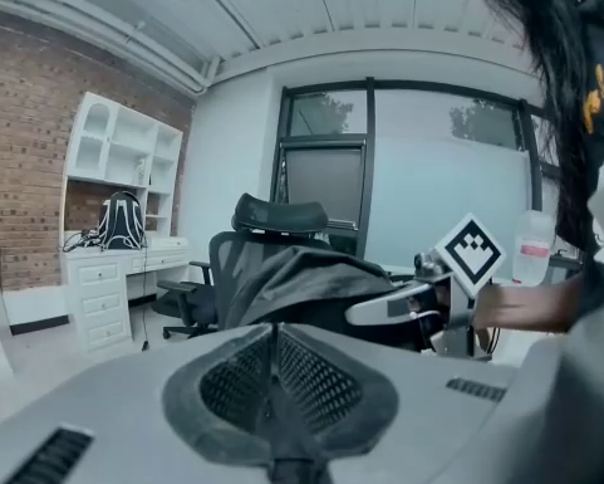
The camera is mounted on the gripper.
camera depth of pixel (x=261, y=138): 1.58 meters
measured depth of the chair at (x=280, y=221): 0.70 meters
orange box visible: No
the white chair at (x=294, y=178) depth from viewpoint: No white chair in view
